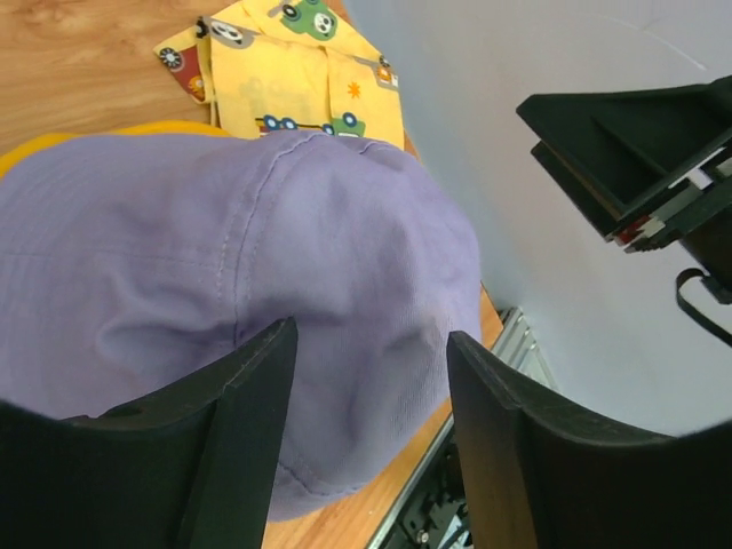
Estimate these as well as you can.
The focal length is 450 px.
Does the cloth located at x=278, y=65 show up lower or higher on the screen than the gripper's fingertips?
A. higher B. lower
A
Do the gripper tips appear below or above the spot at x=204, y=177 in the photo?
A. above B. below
B
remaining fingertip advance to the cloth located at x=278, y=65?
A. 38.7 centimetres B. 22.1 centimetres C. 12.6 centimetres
A
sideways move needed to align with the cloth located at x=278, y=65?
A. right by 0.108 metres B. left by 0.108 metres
B
